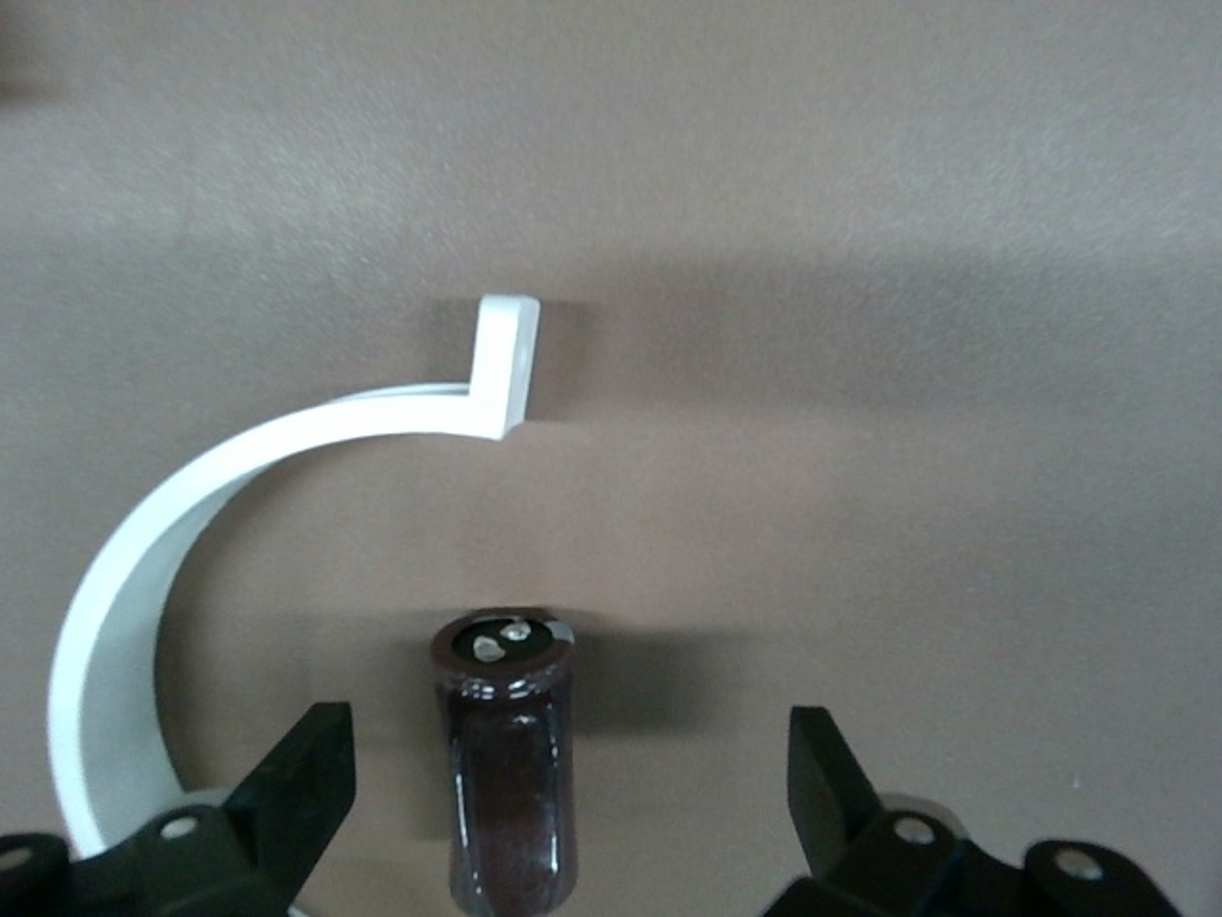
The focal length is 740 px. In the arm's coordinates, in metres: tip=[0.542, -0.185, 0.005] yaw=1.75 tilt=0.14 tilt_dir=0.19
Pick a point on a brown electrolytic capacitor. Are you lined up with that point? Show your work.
Brown electrolytic capacitor: pixel (503, 660)
Spot straight below the gripper: (570, 746)
Gap right in the image: about -0.013 m
Gap up in the image: about 0.026 m
Image right, in the arm's axes = (cos(yaw), sin(yaw)) = (cos(1.75), sin(1.75)) = (-0.178, 0.984)
Image up, in the arm's axes = (-sin(yaw), cos(yaw)) = (-0.984, -0.178)
Move = gap right * image right + gap up * image up = -0.013 * (-0.178, 0.984) + 0.026 * (-0.984, -0.178) = (-0.023, -0.017) m
New position = tip + move = (0.542, -0.185) + (-0.023, -0.017) = (0.519, -0.202) m
Length of the move = sqrt((-0.023)^2 + (-0.017)^2) = 0.029 m
Lined up (within 0.02 m)? 0.029 >= 0.02, so no
